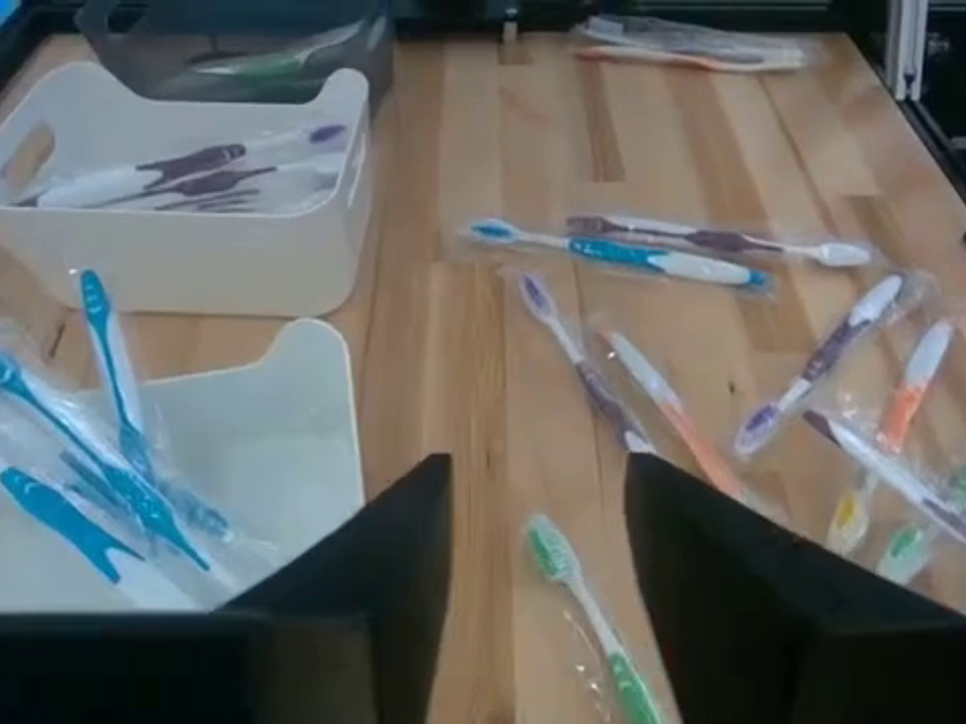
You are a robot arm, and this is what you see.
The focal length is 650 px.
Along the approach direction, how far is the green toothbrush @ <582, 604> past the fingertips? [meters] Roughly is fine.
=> 0.13
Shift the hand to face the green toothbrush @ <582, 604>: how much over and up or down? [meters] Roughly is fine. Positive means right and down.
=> (0.03, 0.13)
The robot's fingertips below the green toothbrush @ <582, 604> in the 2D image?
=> no
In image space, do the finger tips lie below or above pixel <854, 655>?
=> above
